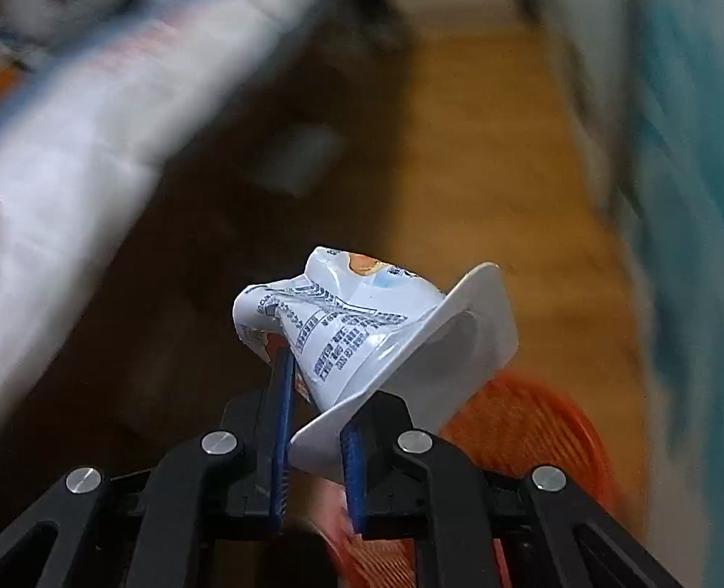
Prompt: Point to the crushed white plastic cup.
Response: (369, 334)

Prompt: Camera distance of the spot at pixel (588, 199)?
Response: 819 millimetres

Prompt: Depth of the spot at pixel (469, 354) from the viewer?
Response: 108 millimetres

